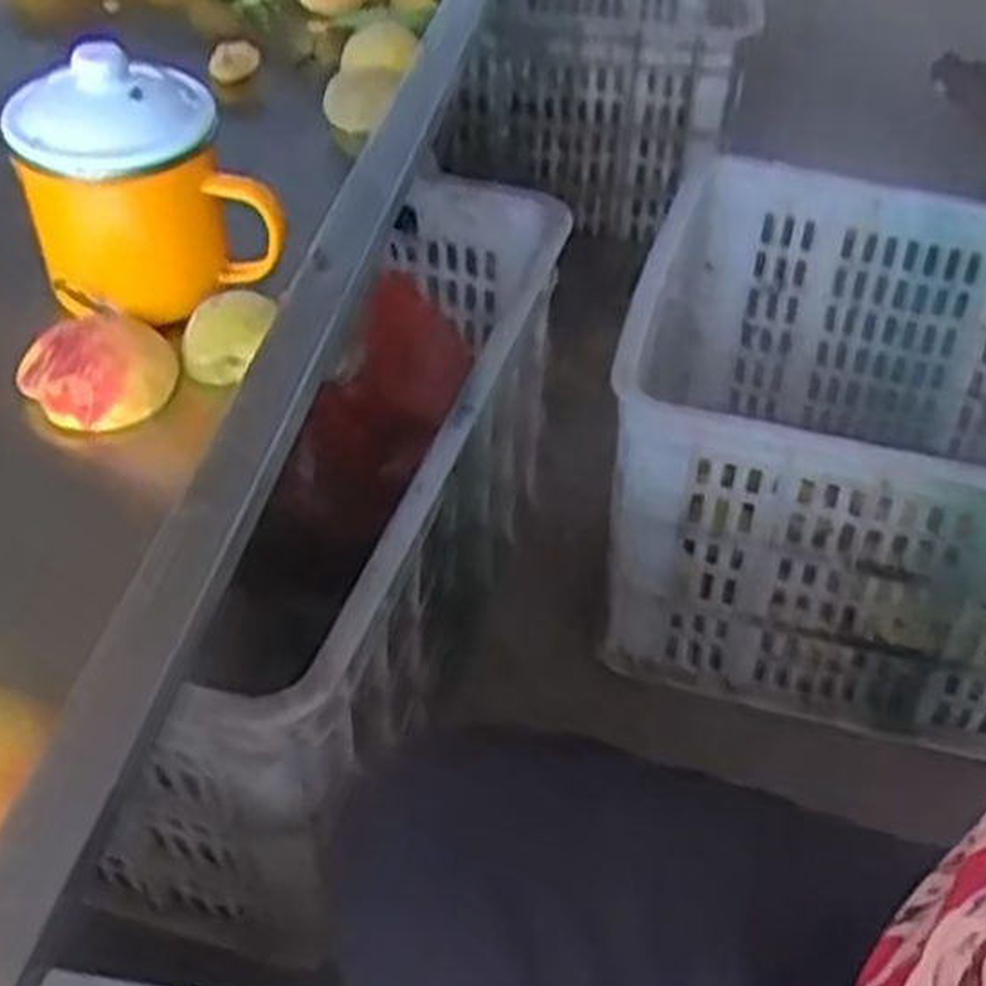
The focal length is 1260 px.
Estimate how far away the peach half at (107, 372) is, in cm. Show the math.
Edges: (16, 371), (180, 371)
Real size ≈ 7.5 cm
Apparent size = 180 - 16 = 164 px
Distance from the camera = focal length × real size / apparent size = 1260 × 7.5 / 164 = 57.6 cm
